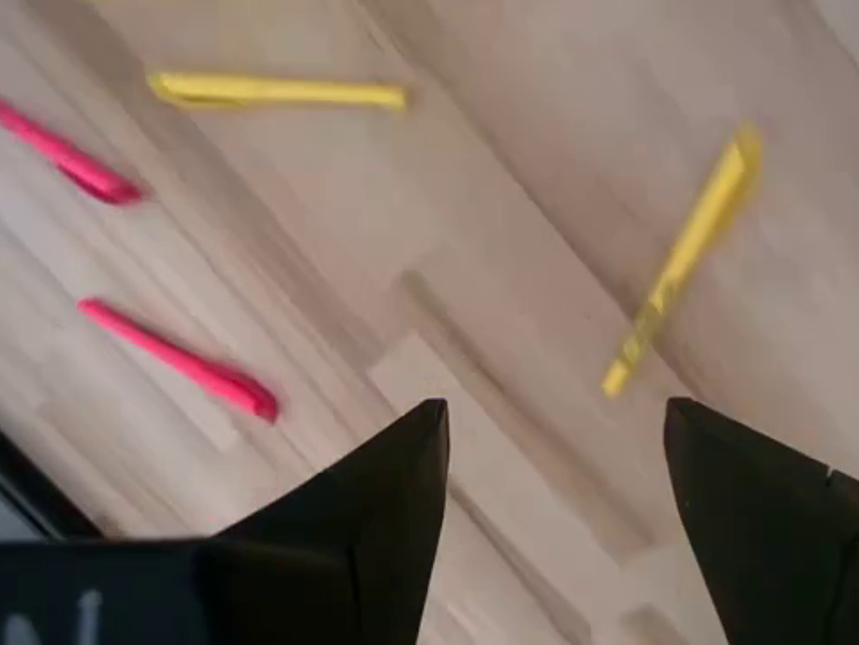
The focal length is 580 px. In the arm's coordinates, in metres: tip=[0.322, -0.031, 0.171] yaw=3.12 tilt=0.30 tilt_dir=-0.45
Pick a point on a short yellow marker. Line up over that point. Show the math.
Short yellow marker: pixel (684, 260)
Going straight down, the gripper lands at: (633, 285)
Gap right in the picture ≈ 0.023 m
Gap up in the picture ≈ 0.013 m
Picture right, in the arm's axes = (cos(yaw), sin(yaw)) = (cos(3.12), sin(3.12)) = (-1.000, 0.022)
Picture up, in the arm's axes = (-sin(yaw), cos(yaw)) = (-0.022, -1.000)
Move = gap right · picture right + gap up · picture up = 0.023 · (-1.000, 0.022) + 0.013 · (-0.022, -1.000) = (-0.023, -0.012) m
Target = tip + move = (0.322, -0.031) + (-0.023, -0.012) = (0.299, -0.043) m
Distance to move = √((-0.023)² + (-0.012)²) = 0.026 m
Lined up already (within 0.02 m)? 0.026 ≥ 0.02, so no
